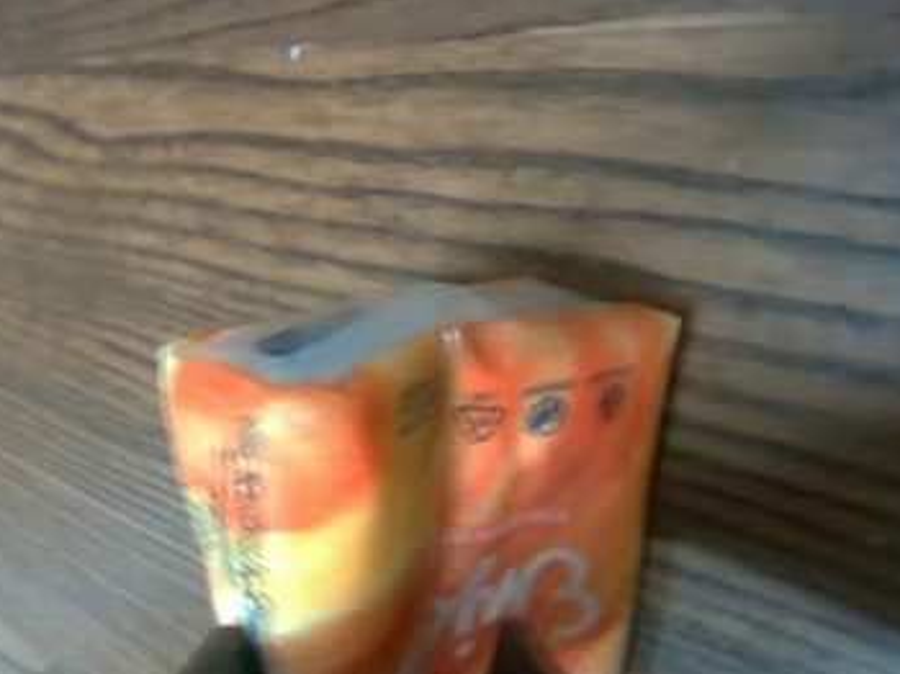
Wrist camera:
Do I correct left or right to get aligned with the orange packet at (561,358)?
right

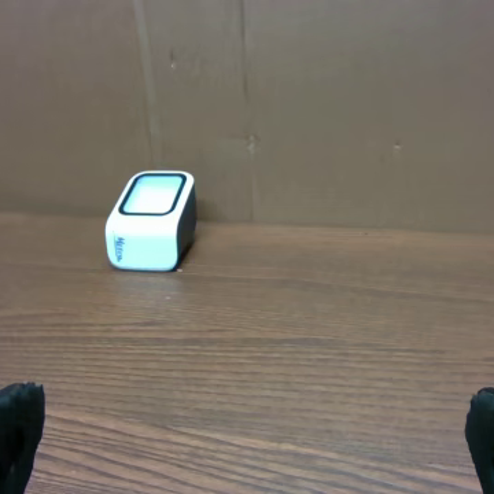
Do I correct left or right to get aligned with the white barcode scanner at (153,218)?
left

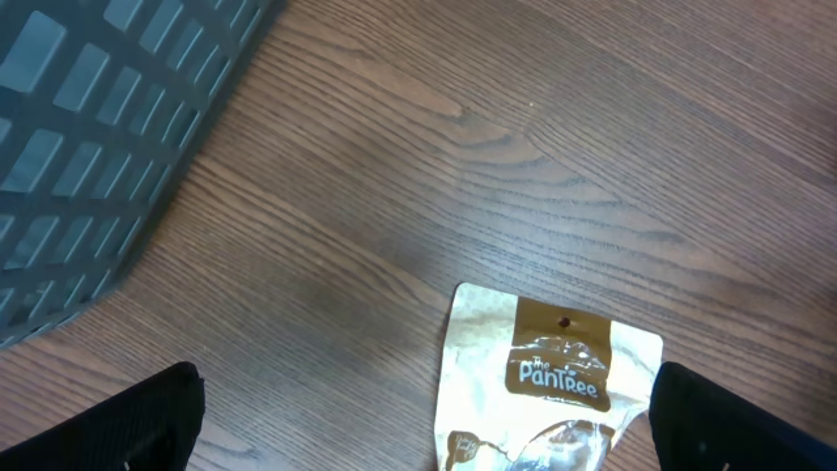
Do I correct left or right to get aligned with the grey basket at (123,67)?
left

